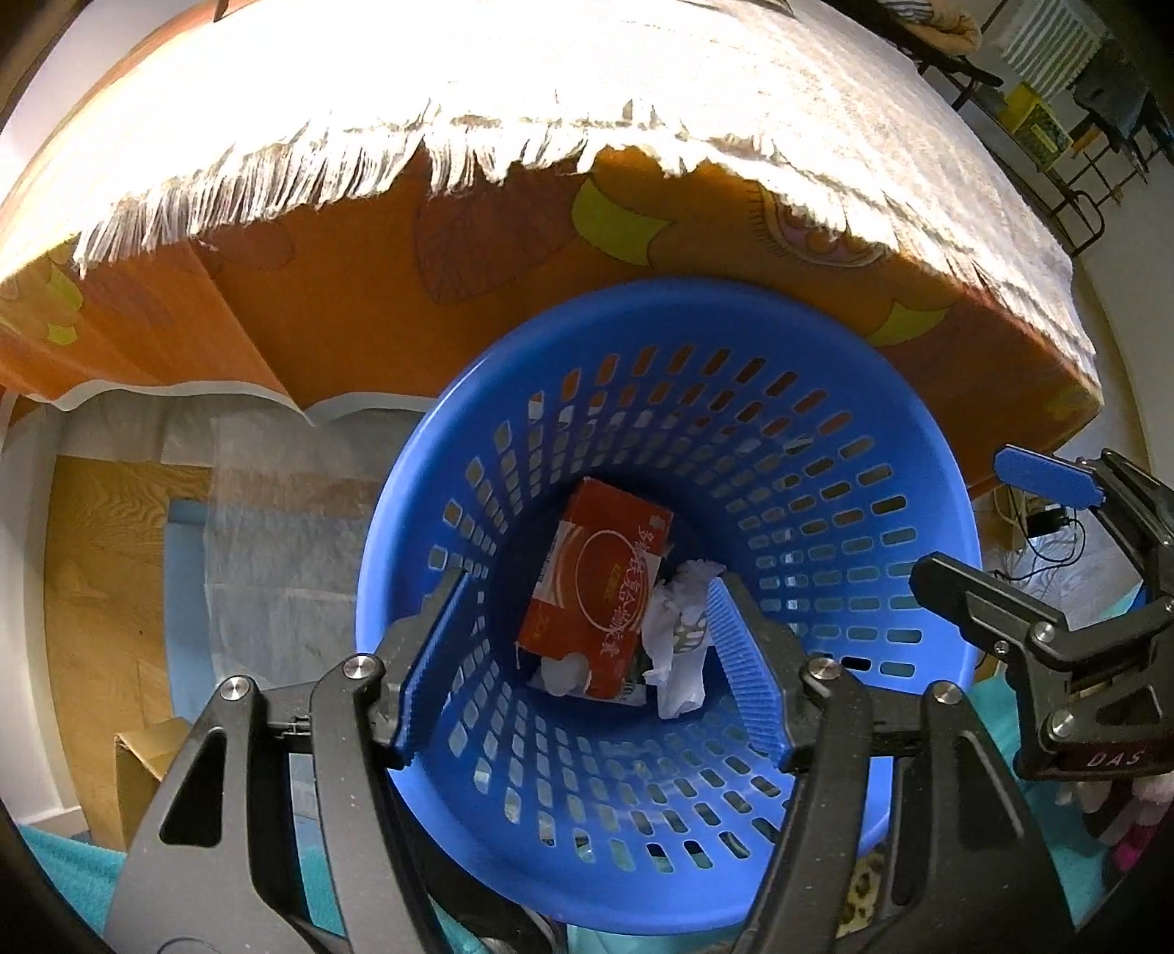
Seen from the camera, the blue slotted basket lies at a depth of 18 centimetres.
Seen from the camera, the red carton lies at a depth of 32 centimetres.
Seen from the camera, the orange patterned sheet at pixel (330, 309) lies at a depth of 15 centimetres.
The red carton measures 8 centimetres across.
